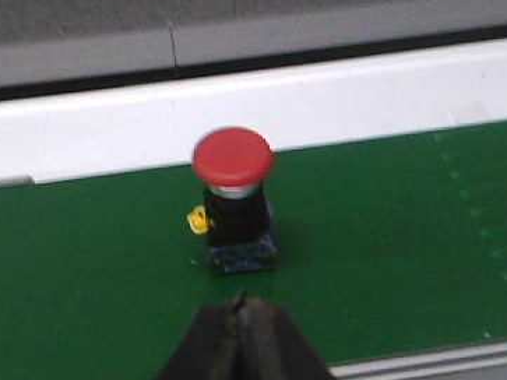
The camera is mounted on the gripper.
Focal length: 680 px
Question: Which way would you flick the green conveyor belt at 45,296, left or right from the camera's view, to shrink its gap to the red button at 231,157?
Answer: right

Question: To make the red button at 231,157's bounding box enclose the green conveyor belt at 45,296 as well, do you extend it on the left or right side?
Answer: left

